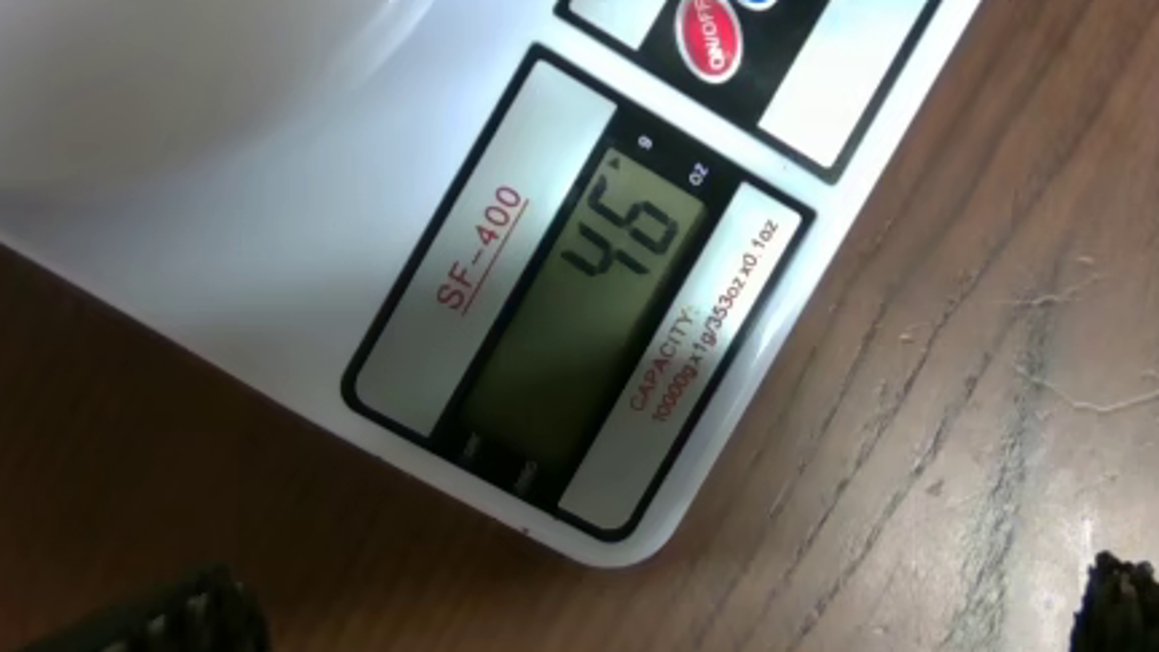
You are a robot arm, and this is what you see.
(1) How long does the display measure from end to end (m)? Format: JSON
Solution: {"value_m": 0.053}
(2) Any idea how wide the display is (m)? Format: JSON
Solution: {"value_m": 0.020}
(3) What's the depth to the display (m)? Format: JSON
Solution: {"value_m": 0.148}
